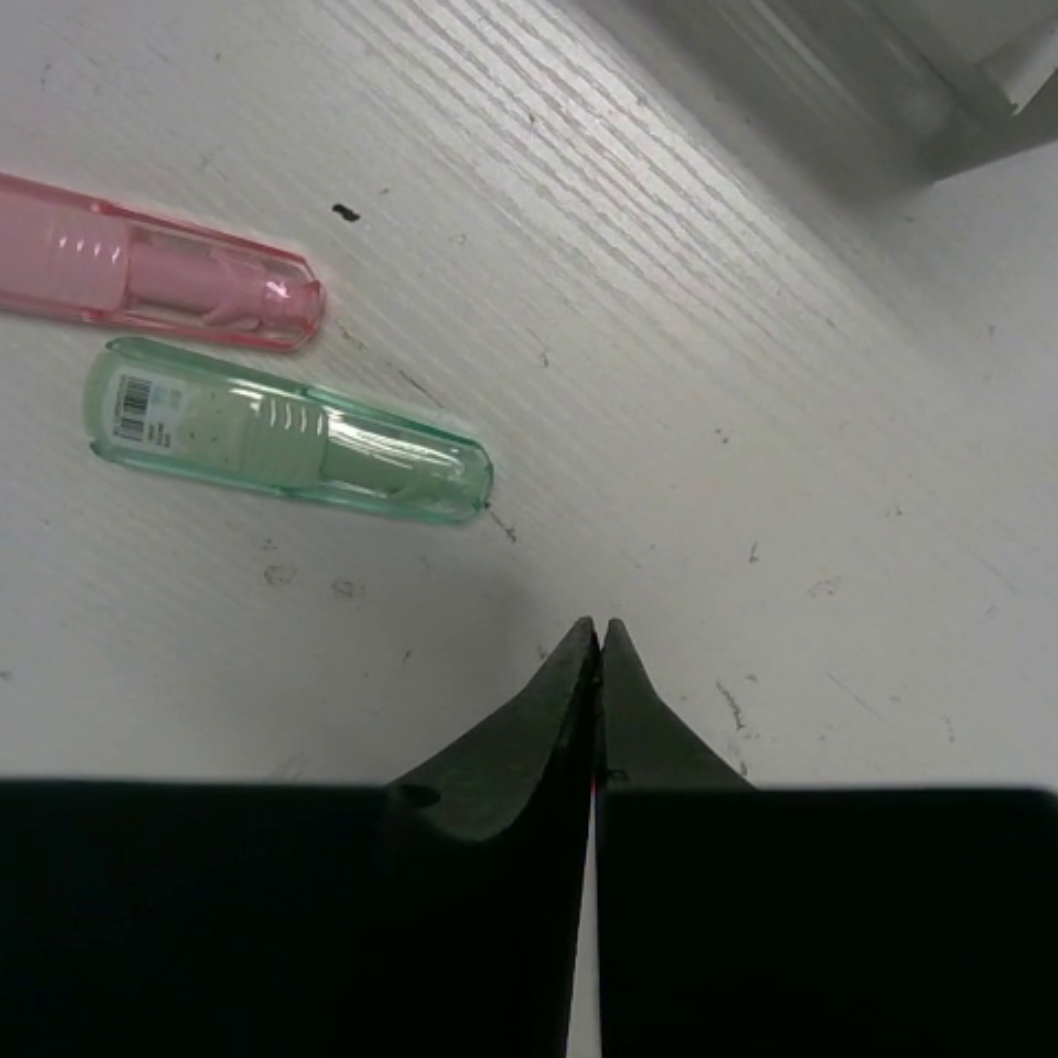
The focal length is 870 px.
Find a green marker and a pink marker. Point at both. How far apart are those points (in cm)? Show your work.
Green marker: at (173, 408), depth ≈ 17.9 cm
Pink marker: at (14, 243), depth ≈ 17.1 cm
Difference in the image plane ≈ 4.3 cm
Depth difference = 17.9 − 17.1 = 0.8 cm
Straight-line distance = √(difference in the image plane² + depth difference²) = √(4.3² + 0.8²) = 4.4 cm
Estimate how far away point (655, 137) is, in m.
0.192
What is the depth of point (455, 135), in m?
0.186
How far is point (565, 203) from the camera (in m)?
0.192
